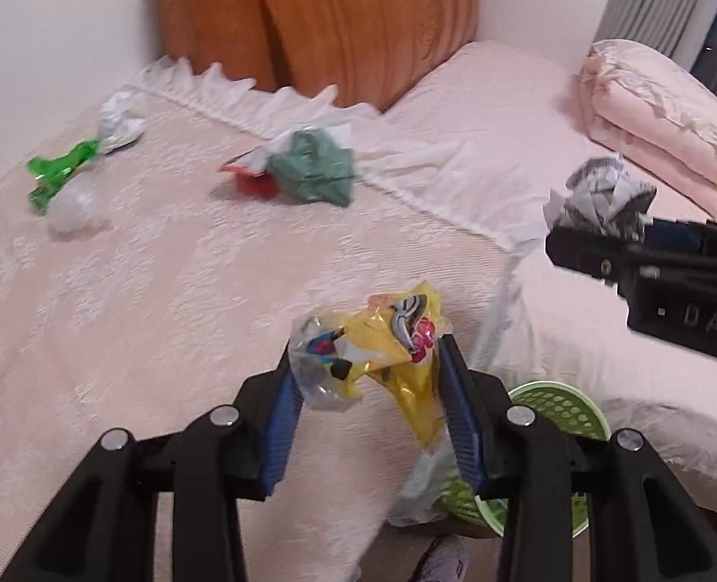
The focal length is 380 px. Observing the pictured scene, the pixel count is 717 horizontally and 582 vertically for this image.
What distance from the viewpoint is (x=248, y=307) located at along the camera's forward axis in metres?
0.26

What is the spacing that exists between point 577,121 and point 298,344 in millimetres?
1376

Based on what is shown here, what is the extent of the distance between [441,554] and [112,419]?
94.7 centimetres

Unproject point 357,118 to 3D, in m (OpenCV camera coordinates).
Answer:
(-0.002, -0.182, 0.366)

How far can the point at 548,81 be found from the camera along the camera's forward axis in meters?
1.22

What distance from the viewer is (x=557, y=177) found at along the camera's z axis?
863 mm

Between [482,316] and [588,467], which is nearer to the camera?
[588,467]

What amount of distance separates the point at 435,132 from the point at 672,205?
838 millimetres

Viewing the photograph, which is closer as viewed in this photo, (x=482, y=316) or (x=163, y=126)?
(x=482, y=316)

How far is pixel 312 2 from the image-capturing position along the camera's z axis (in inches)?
20.43

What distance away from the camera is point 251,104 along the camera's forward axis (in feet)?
1.30

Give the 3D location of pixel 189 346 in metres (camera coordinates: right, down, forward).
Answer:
(-0.116, 0.040, 0.238)

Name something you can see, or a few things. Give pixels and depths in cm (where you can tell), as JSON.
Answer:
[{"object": "white paper ball", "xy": [121, 126], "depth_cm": 33.6}, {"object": "dark green bag", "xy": [315, 165], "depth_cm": 29.6}, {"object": "clear plastic ball", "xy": [72, 211]}, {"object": "yellow snack wrapper", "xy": [377, 348], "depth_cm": 10.8}, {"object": "bed", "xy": [498, 135], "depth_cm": 93.5}, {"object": "red packet", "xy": [252, 178], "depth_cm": 30.9}]

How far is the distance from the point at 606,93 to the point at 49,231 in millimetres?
1338

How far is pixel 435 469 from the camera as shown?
538mm

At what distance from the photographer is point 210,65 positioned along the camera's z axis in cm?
44.2

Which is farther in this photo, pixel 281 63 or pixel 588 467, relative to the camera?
pixel 281 63

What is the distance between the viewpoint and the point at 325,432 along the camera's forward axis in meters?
0.21
